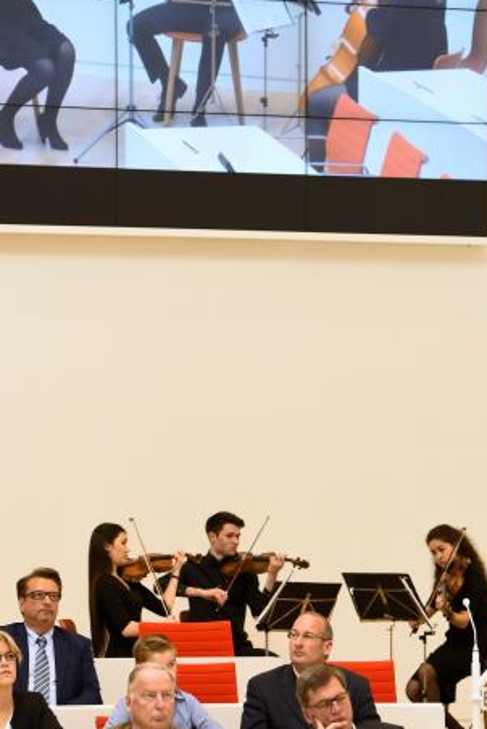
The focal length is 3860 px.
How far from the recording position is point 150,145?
22.3 m

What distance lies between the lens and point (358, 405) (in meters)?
23.0

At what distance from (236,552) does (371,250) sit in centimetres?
322

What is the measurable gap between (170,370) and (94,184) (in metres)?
1.24

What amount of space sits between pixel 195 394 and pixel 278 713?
8.50 metres

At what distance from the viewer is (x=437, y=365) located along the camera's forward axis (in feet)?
76.4

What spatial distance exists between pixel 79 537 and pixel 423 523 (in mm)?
2234

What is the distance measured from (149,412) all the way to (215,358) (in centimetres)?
54

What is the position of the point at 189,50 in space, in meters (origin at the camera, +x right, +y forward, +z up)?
(-0.31, 22.48, 1.83)

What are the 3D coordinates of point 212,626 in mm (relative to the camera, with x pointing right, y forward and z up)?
(-148, 18222, -1237)

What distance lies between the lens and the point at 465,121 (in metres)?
23.2

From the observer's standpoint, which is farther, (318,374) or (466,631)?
(318,374)

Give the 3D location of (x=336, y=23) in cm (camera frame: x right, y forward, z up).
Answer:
(55, 2295, 203)

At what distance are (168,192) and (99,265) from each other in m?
0.59

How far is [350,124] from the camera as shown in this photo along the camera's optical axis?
75.2 feet

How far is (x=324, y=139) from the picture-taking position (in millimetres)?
22830

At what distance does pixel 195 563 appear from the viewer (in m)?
20.4

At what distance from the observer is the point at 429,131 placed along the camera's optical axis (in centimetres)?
2316

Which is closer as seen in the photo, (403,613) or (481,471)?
(403,613)

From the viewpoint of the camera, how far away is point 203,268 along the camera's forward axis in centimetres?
2274
